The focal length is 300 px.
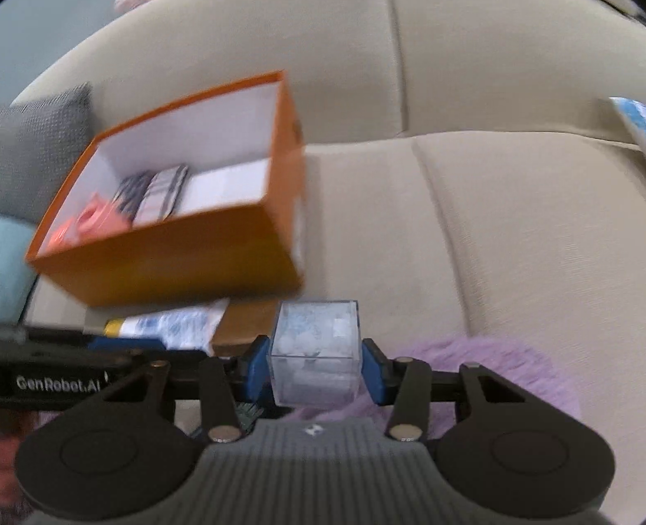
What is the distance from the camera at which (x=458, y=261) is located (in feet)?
0.877

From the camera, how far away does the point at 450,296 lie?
0.822 feet

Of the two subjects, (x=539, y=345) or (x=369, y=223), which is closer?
(x=539, y=345)

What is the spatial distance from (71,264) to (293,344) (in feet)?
0.789

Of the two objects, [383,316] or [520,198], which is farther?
[520,198]

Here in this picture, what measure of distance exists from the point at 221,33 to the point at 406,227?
35.0cm

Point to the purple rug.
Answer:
(508, 358)

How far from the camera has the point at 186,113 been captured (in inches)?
12.27

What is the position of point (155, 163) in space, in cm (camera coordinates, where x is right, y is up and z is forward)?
(-23.1, 13.8, 36.7)

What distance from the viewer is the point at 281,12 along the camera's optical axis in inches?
11.94

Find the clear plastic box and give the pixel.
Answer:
(315, 352)

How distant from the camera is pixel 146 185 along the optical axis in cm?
36.4

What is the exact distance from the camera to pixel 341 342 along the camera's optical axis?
0.406 ft

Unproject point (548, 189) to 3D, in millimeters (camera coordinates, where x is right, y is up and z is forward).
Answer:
(275, 91, 296)

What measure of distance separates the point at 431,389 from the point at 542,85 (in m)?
0.513

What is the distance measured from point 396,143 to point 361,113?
6.6cm

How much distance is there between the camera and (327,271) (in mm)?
281

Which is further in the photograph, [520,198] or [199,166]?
[199,166]

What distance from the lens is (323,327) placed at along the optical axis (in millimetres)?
130
